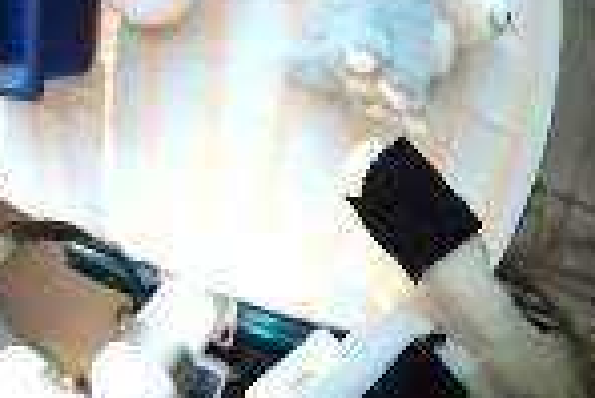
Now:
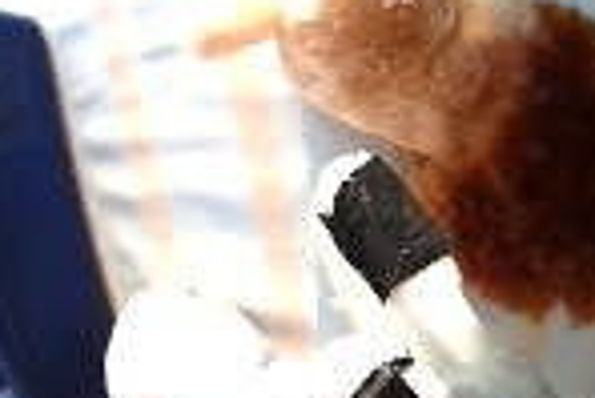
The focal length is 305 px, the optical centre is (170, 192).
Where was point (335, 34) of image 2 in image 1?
out of view
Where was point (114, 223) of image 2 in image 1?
out of view
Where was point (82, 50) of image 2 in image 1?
out of view
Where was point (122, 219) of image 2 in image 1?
out of view
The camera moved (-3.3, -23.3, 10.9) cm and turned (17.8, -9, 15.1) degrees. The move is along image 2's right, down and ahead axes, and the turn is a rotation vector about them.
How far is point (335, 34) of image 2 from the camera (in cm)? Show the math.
Same point in image 1: out of view, so can't triangulate
Depth by eye: about 5.8 cm
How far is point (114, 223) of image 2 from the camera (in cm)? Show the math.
Same point in image 1: out of view, so can't triangulate
Depth by eye: about 19.8 cm
